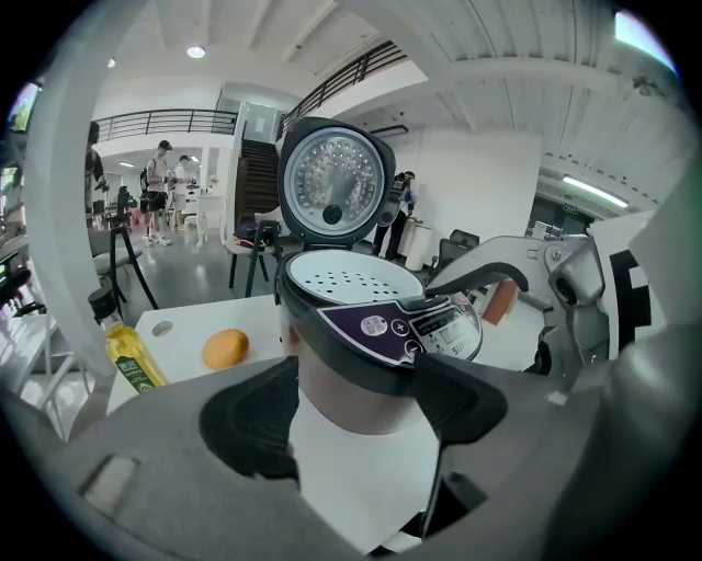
What distance separates the spot at column 397, row 282 from the camera, in metres?
0.34
The spot at column 496, row 306 vs the spot at column 432, row 146: is the first one nearer the camera? Return a boolean.
True
Depth order question: does the spot at column 410, row 260 come after the spot at column 235, row 277 going away from the camera? Return a boolean.
True
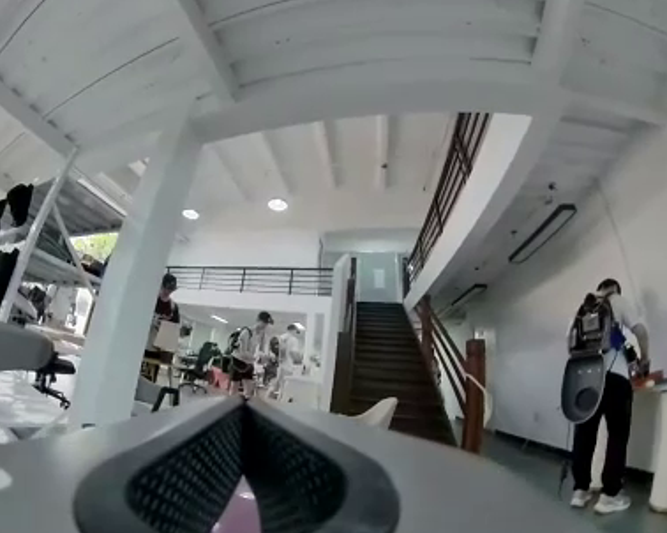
What distance separates the spot at column 311, row 37 from the camera, in metres?
1.31
Depth order question: does the spot at column 348, row 108 come after the spot at column 101, row 304 going away from the camera? Return a boolean.
True
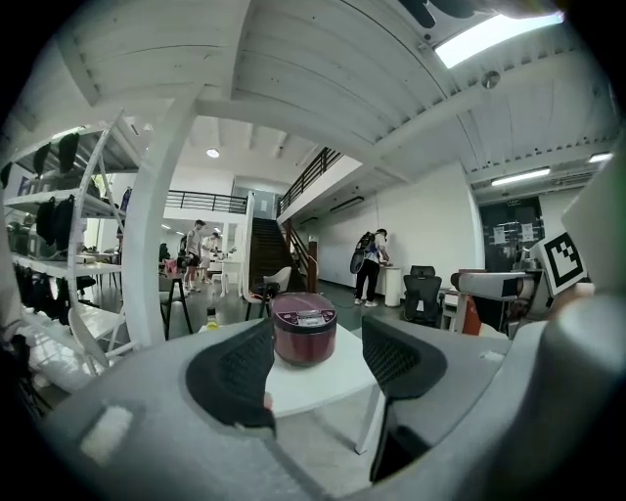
What distance separates the spot at column 325, row 275 from the camera, in metres?
5.36
Depth order question: does the spot at column 251, row 275 come after the spot at column 440, row 255 going away from the camera? Return a boolean.
True
